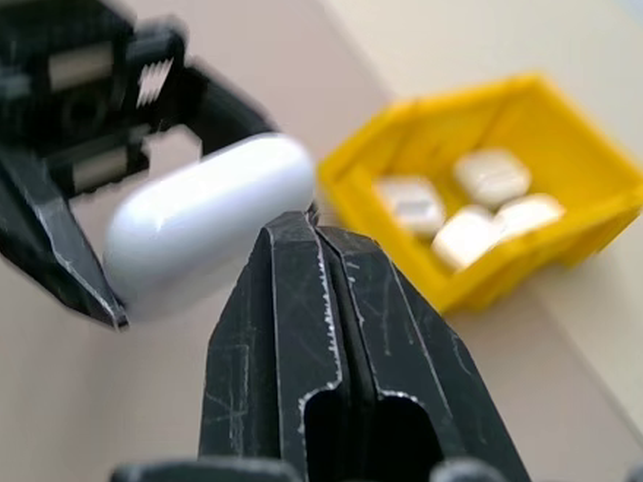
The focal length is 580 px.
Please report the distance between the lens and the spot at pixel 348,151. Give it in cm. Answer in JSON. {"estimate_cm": 34.2}
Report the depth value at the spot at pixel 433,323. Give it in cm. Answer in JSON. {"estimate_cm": 7.0}
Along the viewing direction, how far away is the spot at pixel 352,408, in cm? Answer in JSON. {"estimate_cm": 6.2}
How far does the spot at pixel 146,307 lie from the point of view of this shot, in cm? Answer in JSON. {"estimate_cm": 12.6}
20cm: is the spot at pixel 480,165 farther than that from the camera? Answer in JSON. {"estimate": true}
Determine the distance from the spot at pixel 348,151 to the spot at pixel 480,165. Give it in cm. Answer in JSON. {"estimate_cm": 11.7}
